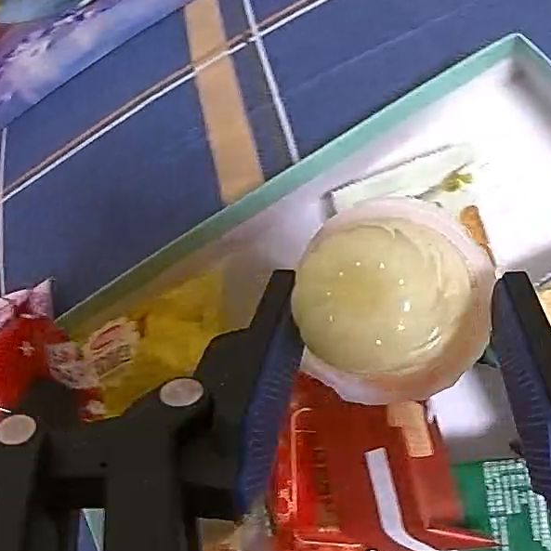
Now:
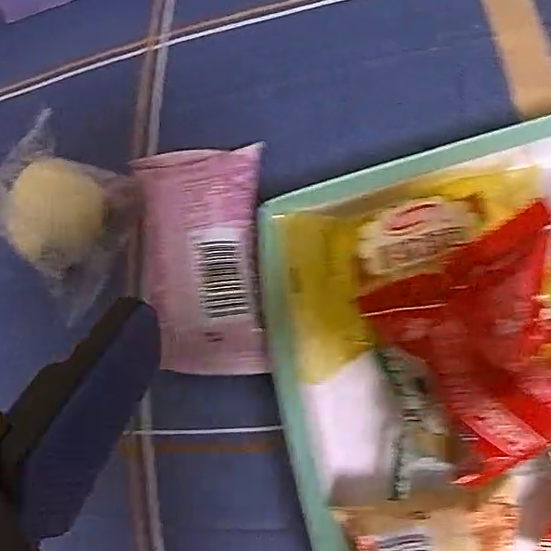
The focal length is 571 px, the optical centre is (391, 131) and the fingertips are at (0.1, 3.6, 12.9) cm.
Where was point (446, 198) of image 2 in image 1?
[128, 318]
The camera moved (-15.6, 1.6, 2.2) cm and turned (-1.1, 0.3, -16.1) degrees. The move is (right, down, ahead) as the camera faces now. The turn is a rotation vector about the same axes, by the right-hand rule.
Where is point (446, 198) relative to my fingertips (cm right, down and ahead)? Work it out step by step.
In image 1: (128, 318)
Lens distortion: too large to triangulate
Depth by eye ≈ 20.4 cm
Right of the camera = (x - centre x) * depth / focal length = (446 - 391) * 20.4 / 571 = 2.0 cm
Down from the camera = (y - centre y) * depth / focal length = (198 - 131) * 20.4 / 571 = 2.4 cm
Offset = (right, down, depth) - fingertips = (2.0, 2.4, 20.4) - (0.1, 3.6, 12.9) = (1.9, -1.2, 7.5) cm
Would the fingertips close on that exact spot? no
